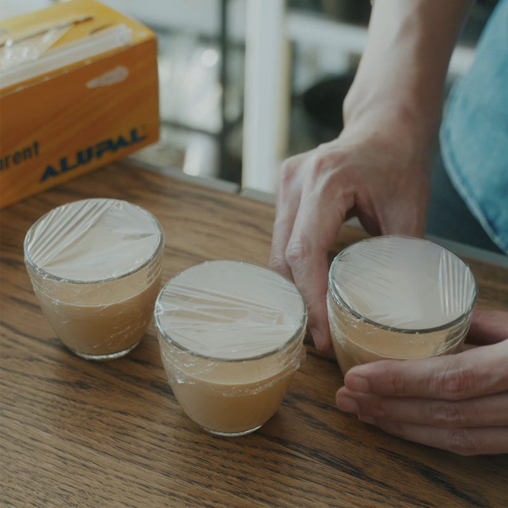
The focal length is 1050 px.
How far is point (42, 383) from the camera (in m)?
0.642
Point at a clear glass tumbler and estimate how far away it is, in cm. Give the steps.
Pixel: (230, 343)
Edges: (228, 260), (232, 435)
Span in the image = sqrt((232 - 228)^2 + (435 - 260)^2) = 175 px
Physical span: about 9.8 cm
Depth = focal length * physical span / span in the image = 1050 * 9.8 / 175 = 58.8 cm
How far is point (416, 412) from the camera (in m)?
0.600
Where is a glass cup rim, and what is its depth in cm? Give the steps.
Pixel: (220, 359)
Edges: (153, 316), (306, 319)
Span in the image = sqrt((306 - 153)^2 + (319 - 316)^2) = 153 px
Physical span: about 8.3 cm
Depth = focal length * physical span / span in the image = 1050 * 8.3 / 153 = 57.0 cm
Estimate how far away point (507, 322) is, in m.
0.639
